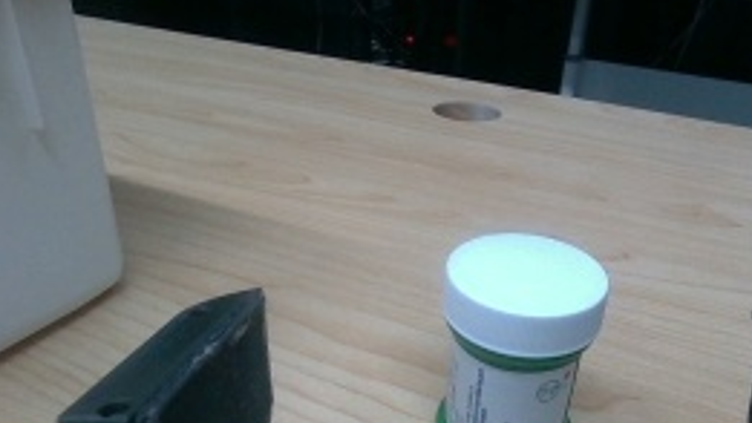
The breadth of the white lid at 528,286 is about 4 centimeters.
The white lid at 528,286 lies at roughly 15 centimeters from the camera.
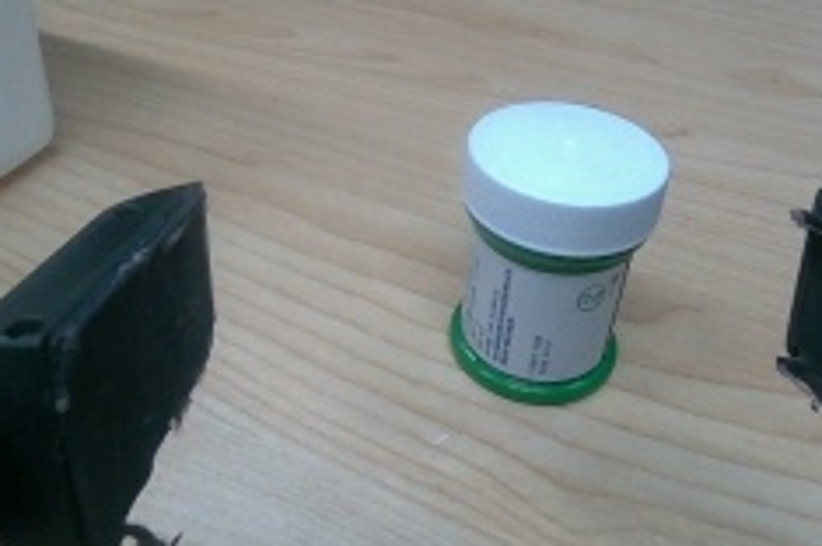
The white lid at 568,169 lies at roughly 15 centimeters from the camera.
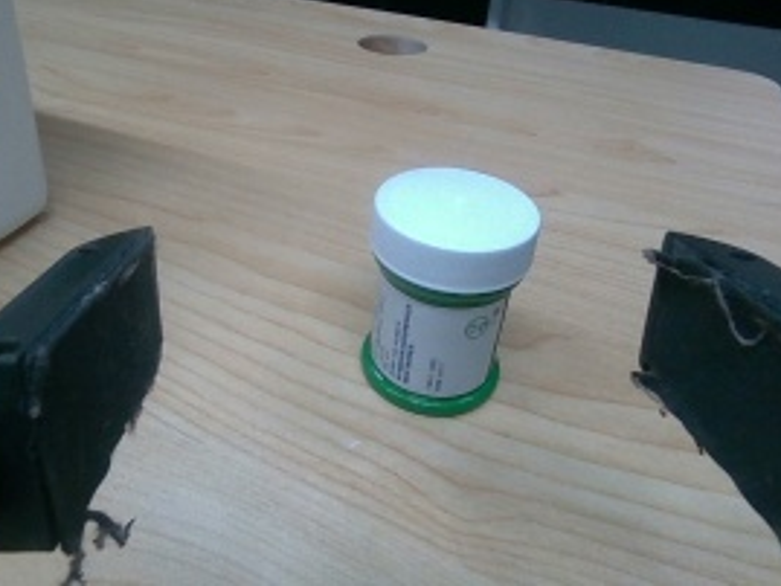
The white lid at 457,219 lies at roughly 15 centimeters from the camera.
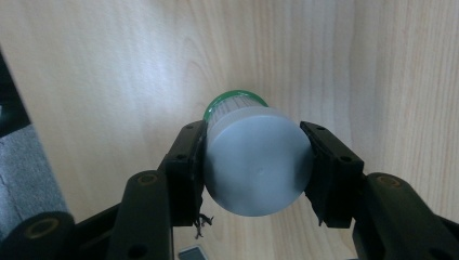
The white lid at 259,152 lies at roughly 8 centimeters from the camera.
